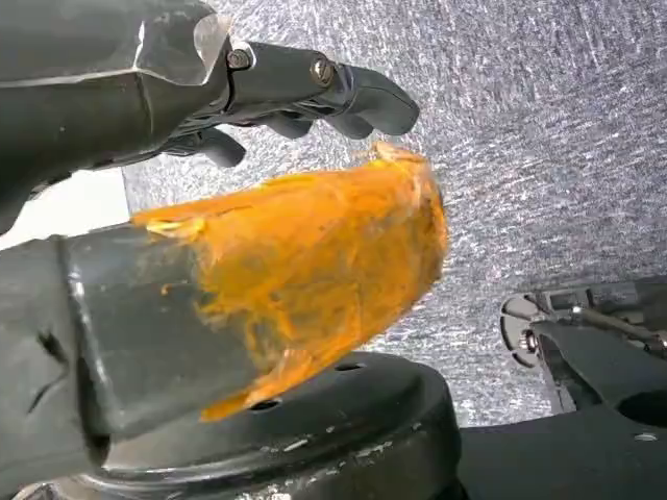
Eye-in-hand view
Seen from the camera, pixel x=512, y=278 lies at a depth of 21 inches.
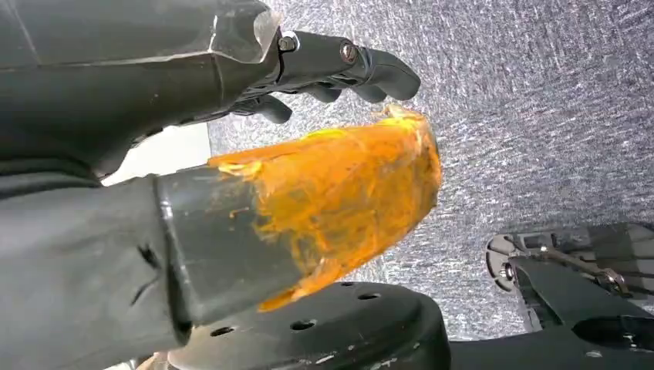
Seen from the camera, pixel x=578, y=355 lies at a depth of 6 inches.
